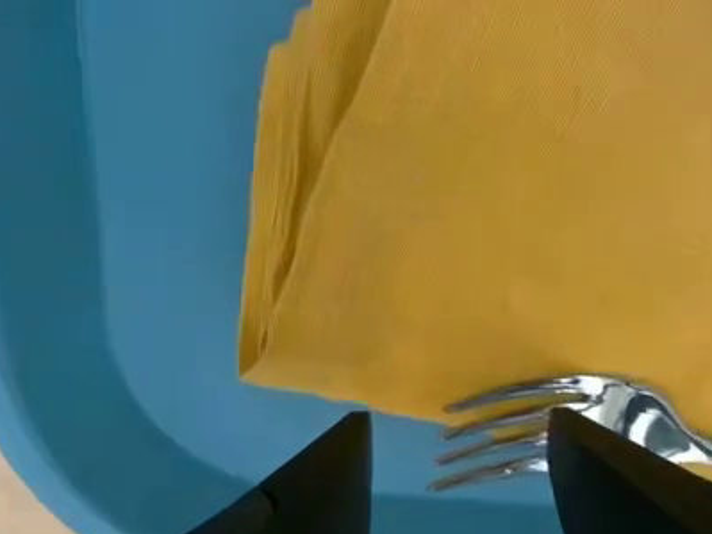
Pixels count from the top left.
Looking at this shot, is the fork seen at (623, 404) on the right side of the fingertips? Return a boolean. True
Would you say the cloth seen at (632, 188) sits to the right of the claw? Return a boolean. True
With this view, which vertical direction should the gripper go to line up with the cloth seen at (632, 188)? Up
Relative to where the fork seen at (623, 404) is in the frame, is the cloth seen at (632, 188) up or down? Up
